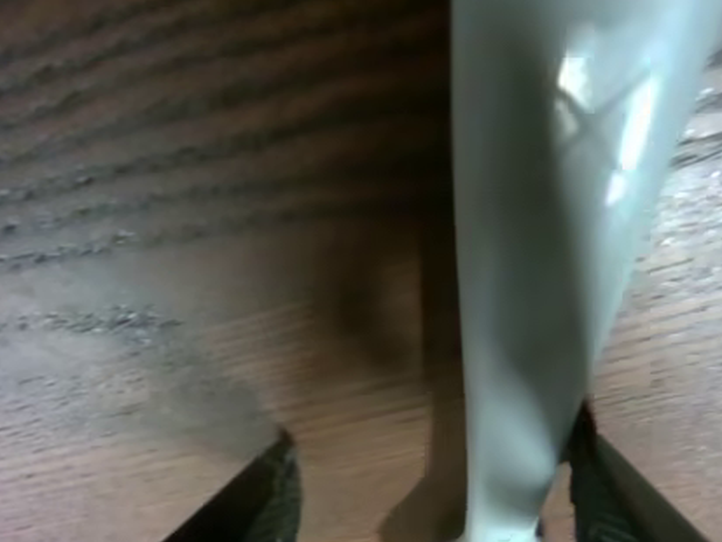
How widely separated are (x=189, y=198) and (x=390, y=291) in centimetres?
2.6

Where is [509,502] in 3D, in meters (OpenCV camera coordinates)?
(0.026, 0.040, 0.096)

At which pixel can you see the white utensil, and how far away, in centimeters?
(567, 208), 6.0 centimeters

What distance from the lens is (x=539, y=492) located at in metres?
0.094

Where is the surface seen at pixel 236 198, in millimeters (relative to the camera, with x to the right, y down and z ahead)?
(-13, -8, 64)

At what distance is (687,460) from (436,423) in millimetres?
47

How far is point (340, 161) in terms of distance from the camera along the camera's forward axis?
60mm

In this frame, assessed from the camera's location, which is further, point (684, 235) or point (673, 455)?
point (673, 455)

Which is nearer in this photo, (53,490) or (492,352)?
(492,352)

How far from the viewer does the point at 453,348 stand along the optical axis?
79mm

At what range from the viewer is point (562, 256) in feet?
0.209

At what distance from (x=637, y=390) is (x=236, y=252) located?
62 mm

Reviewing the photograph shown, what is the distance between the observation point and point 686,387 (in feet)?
0.269

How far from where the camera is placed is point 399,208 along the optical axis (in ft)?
0.209

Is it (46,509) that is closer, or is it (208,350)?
(208,350)

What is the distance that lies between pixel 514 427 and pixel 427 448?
18mm

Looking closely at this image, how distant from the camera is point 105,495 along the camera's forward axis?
0.110 m

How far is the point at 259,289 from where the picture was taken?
0.240 ft
